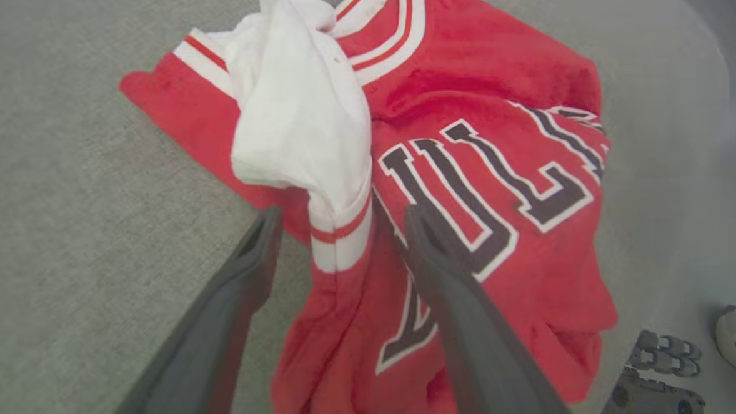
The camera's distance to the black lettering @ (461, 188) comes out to 12 cm.
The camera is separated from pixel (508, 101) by 14 cm.
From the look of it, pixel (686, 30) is 28 cm from the camera.
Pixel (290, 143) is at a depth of 10 cm.
